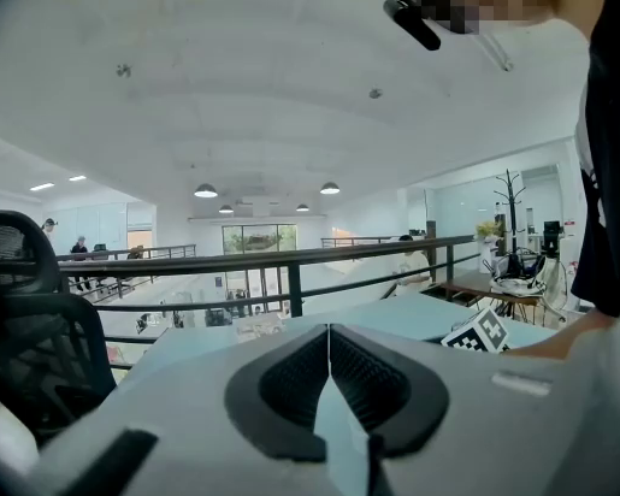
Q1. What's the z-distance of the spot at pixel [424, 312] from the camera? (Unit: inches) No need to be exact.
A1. 27

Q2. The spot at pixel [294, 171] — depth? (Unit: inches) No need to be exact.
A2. 236

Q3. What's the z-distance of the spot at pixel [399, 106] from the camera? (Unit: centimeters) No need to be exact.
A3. 279

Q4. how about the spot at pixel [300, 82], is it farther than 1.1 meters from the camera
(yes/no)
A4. yes

